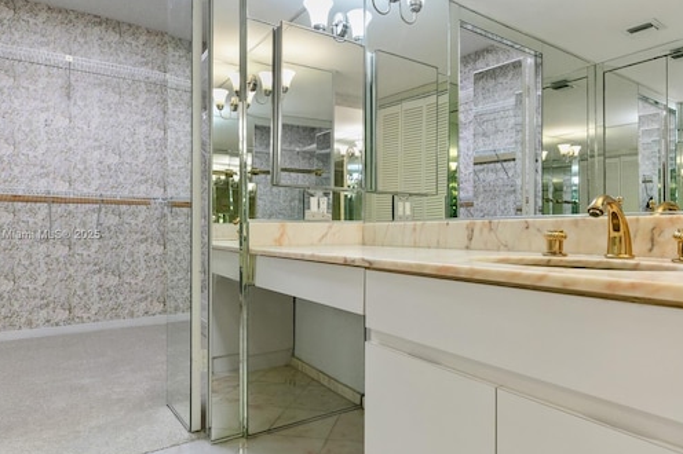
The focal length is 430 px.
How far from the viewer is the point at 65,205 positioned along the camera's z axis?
3.62m

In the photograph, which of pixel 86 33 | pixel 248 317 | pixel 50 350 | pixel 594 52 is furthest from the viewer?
pixel 86 33

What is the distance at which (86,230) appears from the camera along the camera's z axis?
3684mm

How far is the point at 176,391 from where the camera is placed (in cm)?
200

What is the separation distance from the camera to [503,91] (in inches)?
59.4

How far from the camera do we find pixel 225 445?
173 centimetres

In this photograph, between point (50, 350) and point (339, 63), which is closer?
point (339, 63)

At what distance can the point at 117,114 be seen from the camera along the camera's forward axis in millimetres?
3834

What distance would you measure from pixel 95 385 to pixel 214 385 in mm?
1055

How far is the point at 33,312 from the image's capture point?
3.46 m

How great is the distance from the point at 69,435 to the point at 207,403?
0.57 metres

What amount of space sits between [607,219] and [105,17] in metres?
4.21

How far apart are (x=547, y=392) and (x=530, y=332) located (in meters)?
0.10

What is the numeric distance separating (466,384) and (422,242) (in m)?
0.96

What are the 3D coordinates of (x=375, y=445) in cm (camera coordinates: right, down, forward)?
(8, 53, 104)

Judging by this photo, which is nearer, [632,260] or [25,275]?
[632,260]

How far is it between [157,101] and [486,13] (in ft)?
10.9

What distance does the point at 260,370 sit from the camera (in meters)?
2.22

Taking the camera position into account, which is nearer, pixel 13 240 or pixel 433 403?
pixel 433 403

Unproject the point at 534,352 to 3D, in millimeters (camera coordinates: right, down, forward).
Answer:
(302, 197, 654)

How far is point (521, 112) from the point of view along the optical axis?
1442mm

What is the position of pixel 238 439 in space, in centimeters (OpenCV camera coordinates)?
(-42, 87, 177)

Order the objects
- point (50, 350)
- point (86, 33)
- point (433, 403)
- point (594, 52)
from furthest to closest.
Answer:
point (86, 33) > point (50, 350) > point (594, 52) > point (433, 403)
